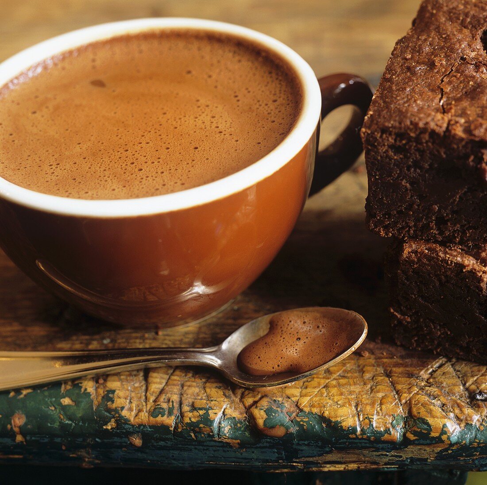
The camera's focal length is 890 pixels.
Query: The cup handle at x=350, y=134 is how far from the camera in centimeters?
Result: 30.7
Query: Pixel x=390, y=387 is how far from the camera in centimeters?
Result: 27.2
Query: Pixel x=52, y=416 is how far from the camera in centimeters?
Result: 27.6
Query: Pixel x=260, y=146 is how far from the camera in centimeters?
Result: 26.7
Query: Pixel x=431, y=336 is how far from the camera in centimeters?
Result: 27.9
